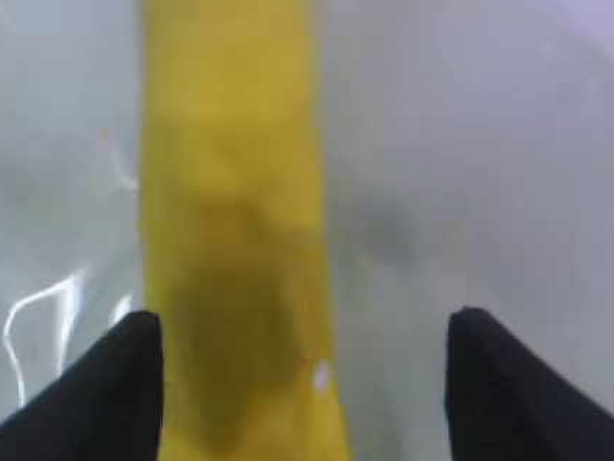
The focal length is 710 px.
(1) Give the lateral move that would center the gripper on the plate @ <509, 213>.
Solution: Right 5.9 cm
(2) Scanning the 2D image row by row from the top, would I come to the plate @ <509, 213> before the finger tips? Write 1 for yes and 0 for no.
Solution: 1
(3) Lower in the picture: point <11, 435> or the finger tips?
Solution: Point <11, 435>
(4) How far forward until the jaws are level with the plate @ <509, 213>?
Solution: 8.6 cm
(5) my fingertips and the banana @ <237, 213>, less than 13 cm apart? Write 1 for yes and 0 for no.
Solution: 1
